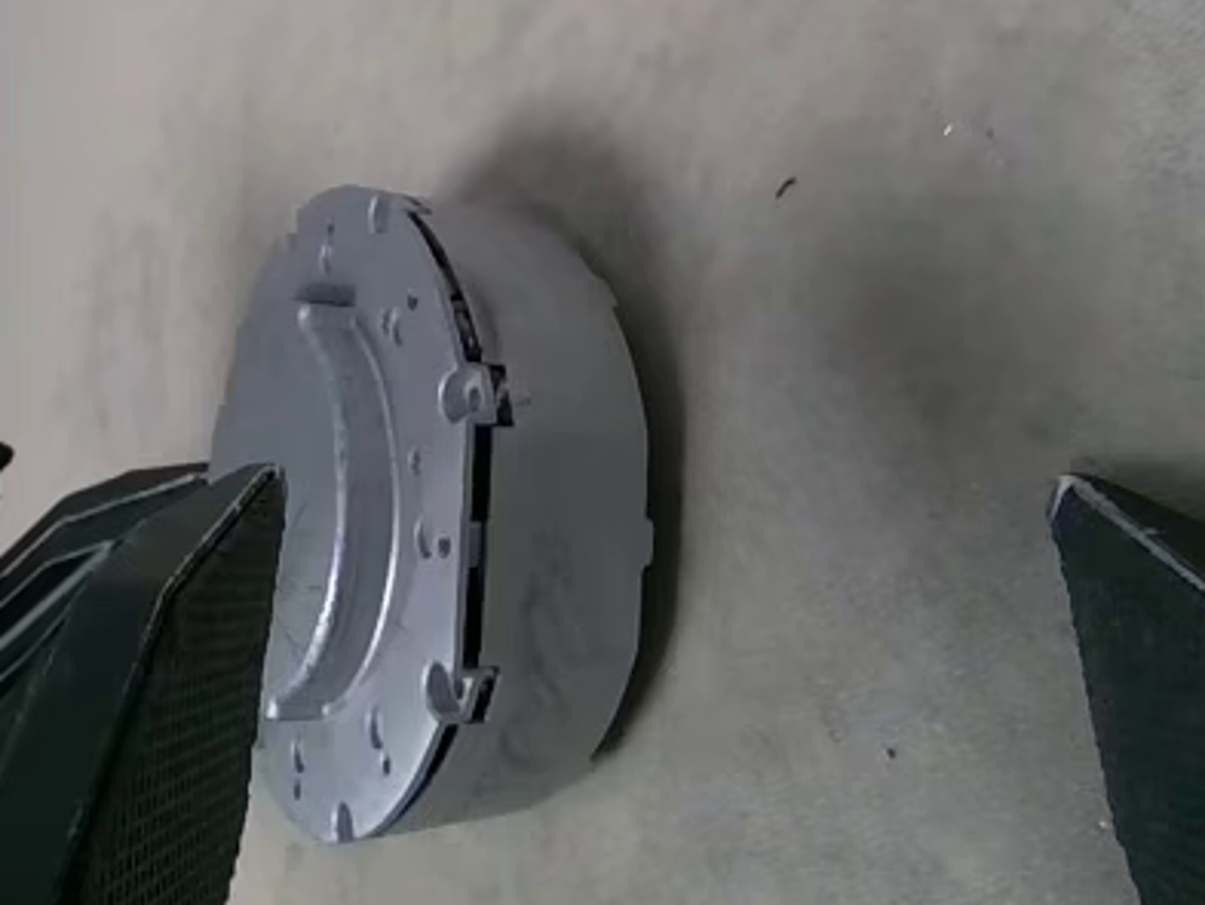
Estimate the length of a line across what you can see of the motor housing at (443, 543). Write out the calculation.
Real size ≈ 7.4 cm
Edge pixels: (390, 195), (485, 817)
Apparent size = √((485 − 390)² + (817 − 195)²) = 629 px
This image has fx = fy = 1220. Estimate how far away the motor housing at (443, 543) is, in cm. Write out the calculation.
Distance from the camera = focal length × real size ÷ apparent size = 1220 × 7.4 ÷ 629 = 14.4 cm
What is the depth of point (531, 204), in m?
0.173
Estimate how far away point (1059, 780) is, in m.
0.097
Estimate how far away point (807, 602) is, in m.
0.123
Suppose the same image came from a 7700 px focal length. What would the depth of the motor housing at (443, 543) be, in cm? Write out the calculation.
Distance from the camera = focal length × real size ÷ apparent size = 7700 × 7.4 ÷ 629 = 90.6 cm
